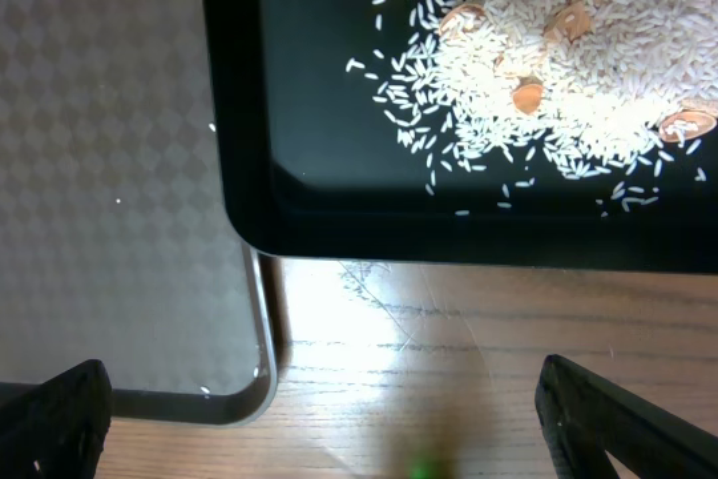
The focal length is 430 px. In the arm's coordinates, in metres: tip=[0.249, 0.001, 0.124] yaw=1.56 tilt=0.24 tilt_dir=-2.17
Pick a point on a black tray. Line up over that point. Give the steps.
Black tray: at (326, 198)
Where the gripper would land: (365, 241)
Gap right in the picture: about -0.022 m
Gap up in the picture: about 0.015 m
Picture right, in the arm's axes = (cos(yaw), sin(yaw)) = (cos(1.56), sin(1.56)) = (0.011, 1.000)
Picture up, in the arm's axes = (-sin(yaw), cos(yaw)) = (-1.000, 0.011)
Move = gap right * picture right + gap up * picture up = -0.022 * (0.011, 1.000) + 0.015 * (-1.000, 0.011) = (-0.015, -0.022) m
New position = tip + move = (0.249, 0.001) + (-0.015, -0.022) = (0.234, -0.021) m
Distance to move = sqrt((-0.015)^2 + (-0.022)^2) = 0.027 m
Lined up before the move (within 0.02 m)? 0.027 >= 0.02, so no
